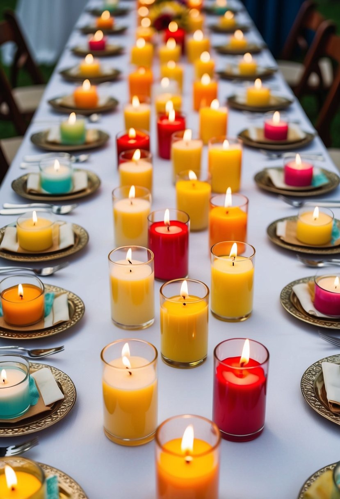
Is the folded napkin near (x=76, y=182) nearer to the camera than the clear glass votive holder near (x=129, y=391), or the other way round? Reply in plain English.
Between the clear glass votive holder near (x=129, y=391) and the folded napkin near (x=76, y=182), the one that comes first in depth is the clear glass votive holder.
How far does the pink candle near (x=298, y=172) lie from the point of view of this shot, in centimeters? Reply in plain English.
Relative to the camera, the pink candle near (x=298, y=172) sits at a depth of 227 cm.
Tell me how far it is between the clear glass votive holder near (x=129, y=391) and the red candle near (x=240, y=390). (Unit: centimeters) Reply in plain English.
The real-world distance between the clear glass votive holder near (x=129, y=391) and the red candle near (x=240, y=390) is approximately 17 cm.
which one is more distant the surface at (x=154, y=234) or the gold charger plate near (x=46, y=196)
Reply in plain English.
Out of the surface at (x=154, y=234) and the gold charger plate near (x=46, y=196), the one further from the camera is the gold charger plate near (x=46, y=196).
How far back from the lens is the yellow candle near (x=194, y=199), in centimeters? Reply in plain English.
The image puts the yellow candle near (x=194, y=199) at a depth of 210 cm.
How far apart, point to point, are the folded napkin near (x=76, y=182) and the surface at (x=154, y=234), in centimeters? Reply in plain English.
Taking depth into account, the folded napkin near (x=76, y=182) and the surface at (x=154, y=234) are 45 cm apart.
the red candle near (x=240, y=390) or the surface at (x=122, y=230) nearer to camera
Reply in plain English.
Depth-wise, of the red candle near (x=240, y=390) and the surface at (x=122, y=230), the nearer is the red candle near (x=240, y=390).
